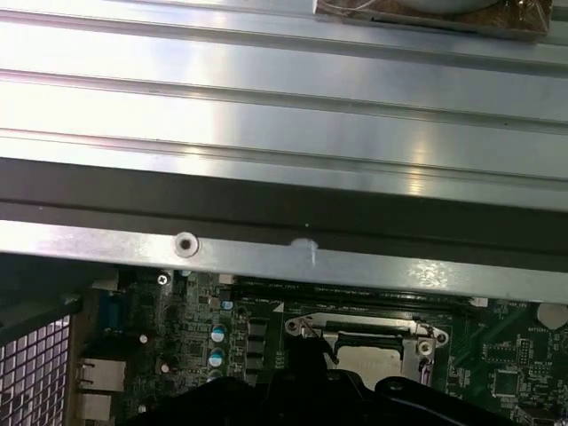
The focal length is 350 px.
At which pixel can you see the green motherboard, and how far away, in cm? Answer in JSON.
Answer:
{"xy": [178, 320], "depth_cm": 22.0}

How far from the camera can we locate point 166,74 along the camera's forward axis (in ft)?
0.753

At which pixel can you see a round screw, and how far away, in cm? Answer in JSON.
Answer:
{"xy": [185, 244], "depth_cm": 6.9}

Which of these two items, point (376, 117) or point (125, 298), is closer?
point (125, 298)

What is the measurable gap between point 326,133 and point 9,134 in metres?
0.212

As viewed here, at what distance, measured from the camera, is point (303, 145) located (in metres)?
0.239

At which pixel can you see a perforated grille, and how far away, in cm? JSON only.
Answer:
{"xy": [31, 374], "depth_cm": 15.4}

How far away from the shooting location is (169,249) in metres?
0.069

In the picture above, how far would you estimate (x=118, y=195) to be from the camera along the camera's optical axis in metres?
0.068

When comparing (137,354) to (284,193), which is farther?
(137,354)

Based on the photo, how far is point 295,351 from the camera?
0.139 metres

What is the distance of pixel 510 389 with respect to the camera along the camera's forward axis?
0.224 metres

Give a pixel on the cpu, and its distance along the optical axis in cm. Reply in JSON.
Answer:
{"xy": [372, 362], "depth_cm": 21.3}

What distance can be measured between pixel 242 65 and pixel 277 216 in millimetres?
195

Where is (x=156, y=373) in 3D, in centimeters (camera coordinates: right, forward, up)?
(-8.0, 21.9, -9.8)

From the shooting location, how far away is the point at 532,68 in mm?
244

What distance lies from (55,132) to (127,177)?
21.0 cm

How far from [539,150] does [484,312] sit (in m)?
0.121

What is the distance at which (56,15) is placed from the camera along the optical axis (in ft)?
0.746

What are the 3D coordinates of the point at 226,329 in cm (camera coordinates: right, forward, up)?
(-3.6, 22.0, -7.0)

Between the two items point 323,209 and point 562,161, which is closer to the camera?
point 323,209
